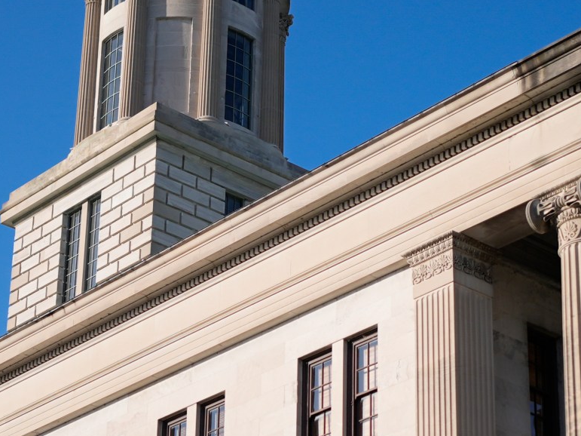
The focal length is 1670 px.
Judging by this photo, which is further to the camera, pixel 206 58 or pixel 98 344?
pixel 206 58

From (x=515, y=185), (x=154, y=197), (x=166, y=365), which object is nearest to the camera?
(x=515, y=185)

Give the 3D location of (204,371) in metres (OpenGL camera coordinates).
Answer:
(-1.72, -3.08, -33.47)

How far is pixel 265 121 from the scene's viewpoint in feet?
171

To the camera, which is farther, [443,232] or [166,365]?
[166,365]

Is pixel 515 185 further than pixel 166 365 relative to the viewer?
No

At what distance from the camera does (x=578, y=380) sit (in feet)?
83.2

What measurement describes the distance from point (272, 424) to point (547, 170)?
25.3 ft

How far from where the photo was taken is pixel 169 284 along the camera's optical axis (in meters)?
34.8

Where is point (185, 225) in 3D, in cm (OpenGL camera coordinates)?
(-301, -24, -4804)

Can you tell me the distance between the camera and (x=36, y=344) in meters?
37.8

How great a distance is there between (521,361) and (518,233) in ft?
7.80

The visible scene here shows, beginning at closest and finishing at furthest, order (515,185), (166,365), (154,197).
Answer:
(515,185)
(166,365)
(154,197)

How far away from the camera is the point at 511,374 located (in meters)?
28.5

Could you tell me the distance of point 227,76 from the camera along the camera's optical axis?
51.8m

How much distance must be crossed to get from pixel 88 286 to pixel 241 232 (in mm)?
16799

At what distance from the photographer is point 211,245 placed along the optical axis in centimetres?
3376

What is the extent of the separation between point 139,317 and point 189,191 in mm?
13024

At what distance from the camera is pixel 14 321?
5077cm

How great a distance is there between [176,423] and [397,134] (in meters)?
8.18

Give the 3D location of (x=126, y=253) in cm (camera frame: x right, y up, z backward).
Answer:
(-464, -101, -4770)

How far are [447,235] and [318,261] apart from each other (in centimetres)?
376

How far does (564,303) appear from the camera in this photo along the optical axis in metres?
25.9
